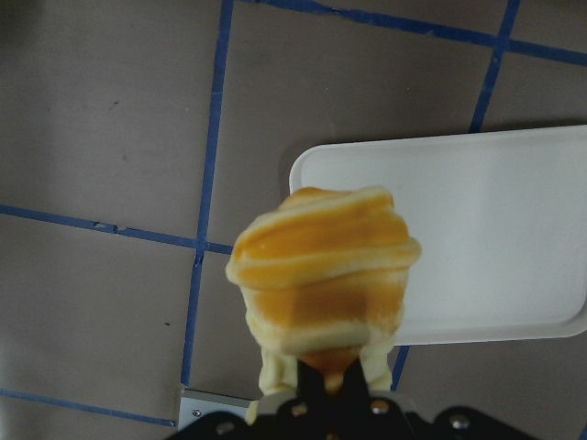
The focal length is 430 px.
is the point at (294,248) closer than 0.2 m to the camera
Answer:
Yes
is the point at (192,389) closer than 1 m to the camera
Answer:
Yes
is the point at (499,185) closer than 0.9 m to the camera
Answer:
Yes
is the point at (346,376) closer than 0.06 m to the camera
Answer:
No
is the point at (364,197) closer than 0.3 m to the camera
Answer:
Yes
